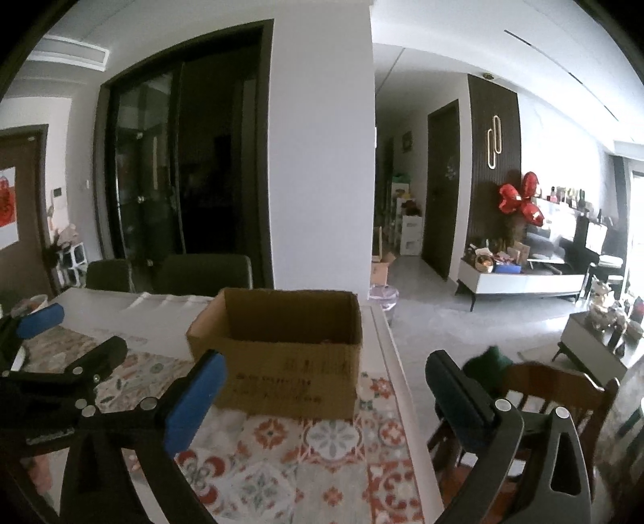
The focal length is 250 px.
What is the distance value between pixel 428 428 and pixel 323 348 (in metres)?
1.11

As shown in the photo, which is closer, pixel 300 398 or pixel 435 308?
pixel 300 398

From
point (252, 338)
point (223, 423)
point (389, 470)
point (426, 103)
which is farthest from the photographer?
point (426, 103)

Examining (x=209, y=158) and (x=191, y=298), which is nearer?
(x=191, y=298)

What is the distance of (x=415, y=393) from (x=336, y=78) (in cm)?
180.8

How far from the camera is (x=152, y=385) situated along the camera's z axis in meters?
0.36

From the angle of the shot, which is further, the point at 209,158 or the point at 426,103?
the point at 426,103

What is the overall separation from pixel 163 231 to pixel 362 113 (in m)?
1.54

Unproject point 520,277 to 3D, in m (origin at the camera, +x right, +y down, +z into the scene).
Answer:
(1.840, -0.005, 1.827)

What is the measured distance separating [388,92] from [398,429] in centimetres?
354.5

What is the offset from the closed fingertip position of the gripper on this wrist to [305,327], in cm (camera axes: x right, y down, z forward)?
(-3.7, 5.1, 29.9)

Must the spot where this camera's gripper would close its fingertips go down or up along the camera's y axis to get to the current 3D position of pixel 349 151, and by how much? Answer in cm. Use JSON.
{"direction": "up", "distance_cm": 72.3}

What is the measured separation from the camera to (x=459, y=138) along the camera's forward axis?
199.9 centimetres

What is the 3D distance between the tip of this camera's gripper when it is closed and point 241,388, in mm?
247

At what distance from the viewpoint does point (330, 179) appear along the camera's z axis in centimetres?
128.8

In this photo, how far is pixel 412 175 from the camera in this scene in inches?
141.34

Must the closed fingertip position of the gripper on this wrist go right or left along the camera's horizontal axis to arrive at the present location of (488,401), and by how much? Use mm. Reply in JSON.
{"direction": "right", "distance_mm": 58}

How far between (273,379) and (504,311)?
246.4cm

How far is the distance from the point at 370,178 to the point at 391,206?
104.78 inches

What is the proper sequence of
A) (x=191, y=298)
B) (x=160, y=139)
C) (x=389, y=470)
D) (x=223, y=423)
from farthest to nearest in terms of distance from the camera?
1. (x=160, y=139)
2. (x=191, y=298)
3. (x=223, y=423)
4. (x=389, y=470)

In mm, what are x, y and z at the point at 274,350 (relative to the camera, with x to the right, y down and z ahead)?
(-60, 84, 276)

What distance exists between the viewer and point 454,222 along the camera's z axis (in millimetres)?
2404

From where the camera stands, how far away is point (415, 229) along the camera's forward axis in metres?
3.33

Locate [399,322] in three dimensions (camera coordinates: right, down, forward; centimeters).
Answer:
(58.3, 35.7, 189.3)

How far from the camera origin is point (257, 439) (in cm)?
29.2

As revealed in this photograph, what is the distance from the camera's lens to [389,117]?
11.288ft

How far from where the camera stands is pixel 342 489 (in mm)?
224
